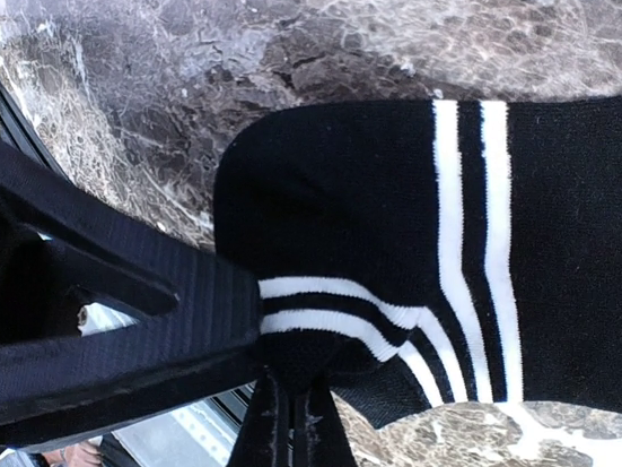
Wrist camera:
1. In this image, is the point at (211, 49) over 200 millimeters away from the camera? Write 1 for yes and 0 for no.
0
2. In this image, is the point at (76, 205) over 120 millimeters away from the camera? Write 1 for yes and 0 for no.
0
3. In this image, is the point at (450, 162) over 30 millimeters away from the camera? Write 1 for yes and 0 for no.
1
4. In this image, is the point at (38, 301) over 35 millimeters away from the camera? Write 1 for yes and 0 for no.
1
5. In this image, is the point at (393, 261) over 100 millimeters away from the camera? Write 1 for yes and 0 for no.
0
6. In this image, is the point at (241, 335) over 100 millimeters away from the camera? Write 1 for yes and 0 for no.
0
